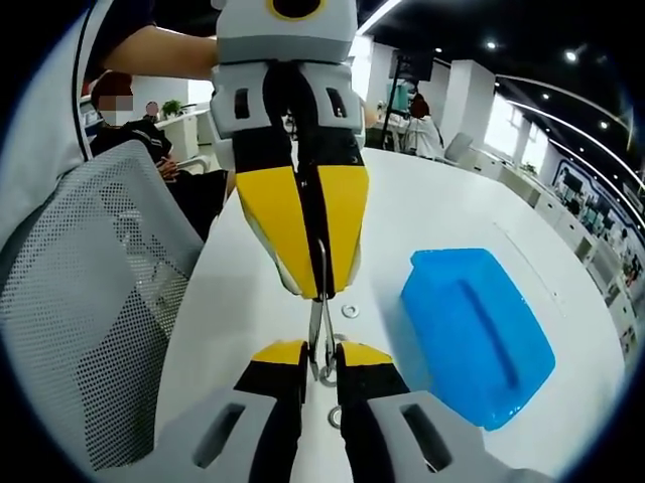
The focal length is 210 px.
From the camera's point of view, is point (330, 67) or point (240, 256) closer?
point (330, 67)

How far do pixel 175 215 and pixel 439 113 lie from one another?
491.0 cm

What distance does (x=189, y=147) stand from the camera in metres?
2.492

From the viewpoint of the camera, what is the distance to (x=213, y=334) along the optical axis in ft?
0.496

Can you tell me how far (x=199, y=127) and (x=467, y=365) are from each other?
13.849 feet

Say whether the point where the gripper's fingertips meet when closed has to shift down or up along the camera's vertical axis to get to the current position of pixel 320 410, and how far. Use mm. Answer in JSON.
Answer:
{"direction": "down", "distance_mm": 54}

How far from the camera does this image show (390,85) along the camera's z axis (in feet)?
4.811

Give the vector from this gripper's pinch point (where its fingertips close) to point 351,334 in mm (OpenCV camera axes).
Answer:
(19, 14, 45)

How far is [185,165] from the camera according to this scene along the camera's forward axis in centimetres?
87.1

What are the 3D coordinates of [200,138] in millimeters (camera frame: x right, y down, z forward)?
(-2254, -1951, 3013)

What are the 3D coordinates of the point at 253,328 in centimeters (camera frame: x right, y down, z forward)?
(-6.0, 7.0, 16.3)

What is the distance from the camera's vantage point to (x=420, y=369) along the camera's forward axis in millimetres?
145

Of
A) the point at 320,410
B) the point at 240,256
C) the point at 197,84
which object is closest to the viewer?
the point at 320,410

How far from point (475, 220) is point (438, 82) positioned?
15.228 feet

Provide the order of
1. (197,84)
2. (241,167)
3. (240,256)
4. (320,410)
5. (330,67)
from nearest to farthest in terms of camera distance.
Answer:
(241,167) < (330,67) < (320,410) < (240,256) < (197,84)

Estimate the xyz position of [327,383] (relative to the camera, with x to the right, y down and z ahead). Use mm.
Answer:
(2, 103, 134)

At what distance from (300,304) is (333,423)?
109mm

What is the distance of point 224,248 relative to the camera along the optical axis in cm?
23.4

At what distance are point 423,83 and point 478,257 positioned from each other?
15.370ft

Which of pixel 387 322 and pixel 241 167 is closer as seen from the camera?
pixel 241 167

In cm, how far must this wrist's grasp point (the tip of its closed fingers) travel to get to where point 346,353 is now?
3.7

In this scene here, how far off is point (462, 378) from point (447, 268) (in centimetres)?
12.3

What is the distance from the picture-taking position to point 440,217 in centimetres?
35.6

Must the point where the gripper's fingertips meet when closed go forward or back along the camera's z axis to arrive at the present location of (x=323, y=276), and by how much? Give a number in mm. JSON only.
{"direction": "back", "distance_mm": 53}

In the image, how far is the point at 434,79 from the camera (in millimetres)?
2903

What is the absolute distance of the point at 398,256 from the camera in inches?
10.16

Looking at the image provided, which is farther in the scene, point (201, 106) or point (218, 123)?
point (201, 106)
